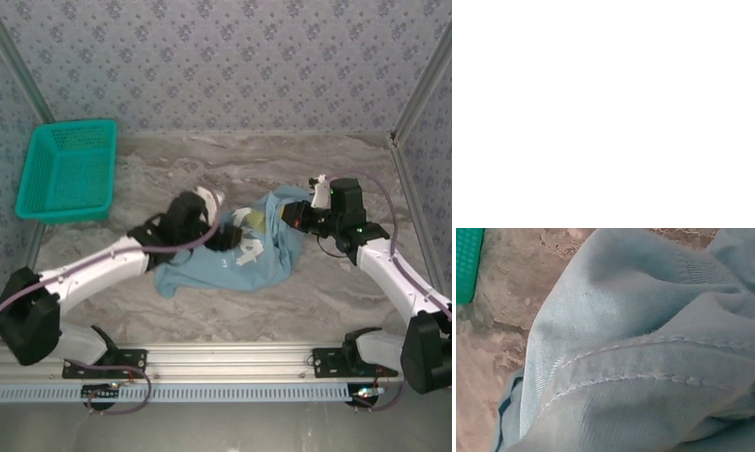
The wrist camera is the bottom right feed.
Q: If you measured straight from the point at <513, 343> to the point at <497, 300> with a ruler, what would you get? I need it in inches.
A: About 3.6 inches.
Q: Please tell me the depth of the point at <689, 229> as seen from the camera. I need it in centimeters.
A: Maybe 29.2 centimeters.
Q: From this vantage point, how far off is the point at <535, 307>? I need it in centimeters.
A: Somewhere near 43.2 centimeters.
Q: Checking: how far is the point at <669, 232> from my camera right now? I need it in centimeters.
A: 30.6 centimeters, roughly.
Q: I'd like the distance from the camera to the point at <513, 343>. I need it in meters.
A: 0.451 meters or so.
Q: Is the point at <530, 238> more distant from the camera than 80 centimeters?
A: No
